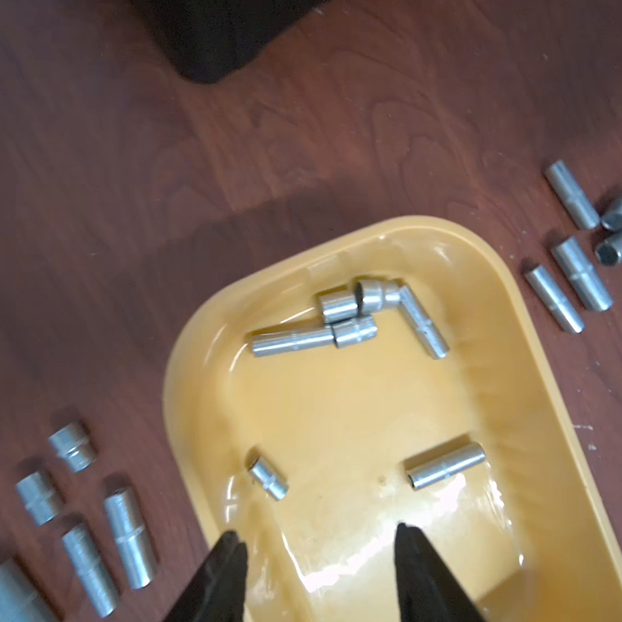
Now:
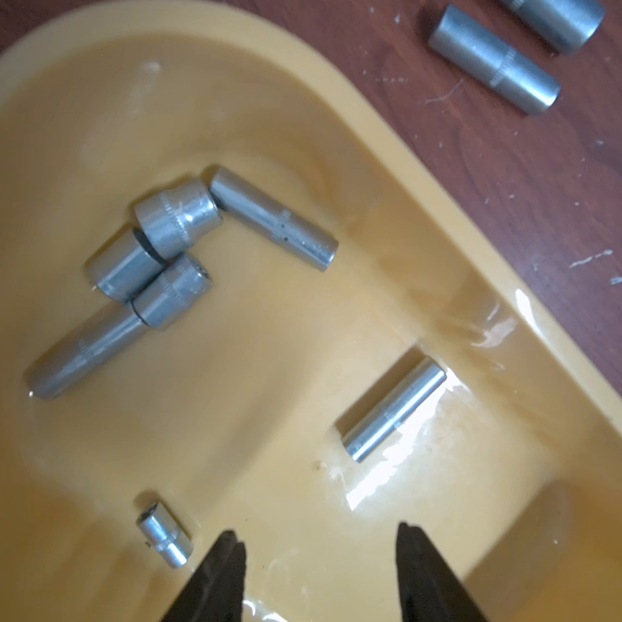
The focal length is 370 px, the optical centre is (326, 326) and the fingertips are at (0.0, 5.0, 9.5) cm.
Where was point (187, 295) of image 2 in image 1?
[362, 336]
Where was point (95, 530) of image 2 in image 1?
[233, 453]
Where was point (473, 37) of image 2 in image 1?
[547, 283]
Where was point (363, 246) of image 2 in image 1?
[463, 356]
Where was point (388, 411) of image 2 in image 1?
[445, 463]
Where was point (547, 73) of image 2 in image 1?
[579, 316]
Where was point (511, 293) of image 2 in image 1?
[561, 416]
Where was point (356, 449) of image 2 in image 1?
[417, 479]
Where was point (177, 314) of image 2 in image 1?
[351, 344]
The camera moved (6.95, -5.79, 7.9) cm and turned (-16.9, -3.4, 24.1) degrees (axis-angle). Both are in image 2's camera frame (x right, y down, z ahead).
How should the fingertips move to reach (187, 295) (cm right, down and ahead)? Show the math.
In image 1: (362, 336)
Lens distortion: small
Corrected for the turn = (362, 336) rotated by (16.9, 3.4, -24.1) degrees = (363, 206)
Shift in x = 363 - 187 = 176 px
Pixels from centre = 363 - 326 = 37 px
Depth = (focal length * move right - pixels from centre * move ahead) / shift = (370 * 6.95 - 37 * 7.9) / 176 = (2571.5 - 292.3) / 176 = 2279.2 / 176 = 12.9 cm
Right of the camera = (x - centre x) * depth / focal length = (187 - 326) * 12.9 / 370 = -4.8 cm
Down from the camera = (y - centre y) * depth / focal length = (295 - 326) * 12.9 / 370 = -1.1 cm
Offset = (right, down, depth) - fingertips = (-4.8, -1.1, 12.9) - (0.0, 5.0, 9.5) = (-4.8, -6.1, 3.4) cm
Would closing now pinch that exact spot? no
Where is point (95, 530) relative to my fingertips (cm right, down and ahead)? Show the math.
In image 1: (233, 453)
Lens distortion: small
Corrected for the turn = (233, 453) rotated by (16.9, 3.4, -24.1) degrees = (294, 362)
Shift in x = 294 - 95 = 199 px
Pixels from centre = 294 - 326 = -32 px
Depth = (focal length * move right - pixels from centre * move ahead) / shift = (370 * 6.95 - (-32) * 7.9) / 199 = (2571.5 - (-252.8)) / 199 = 2824.3 / 199 = 14.2 cm
Right of the camera ~ -8.9 cm
Down from the camera ~ 7.3 cm
Offset = (right, down, depth) - fingertips = (-8.9, 7.3, 14.2) - (0.0, 5.0, 9.5) = (-8.9, 2.3, 4.7) cm
Would closing now pinch that exact spot? no
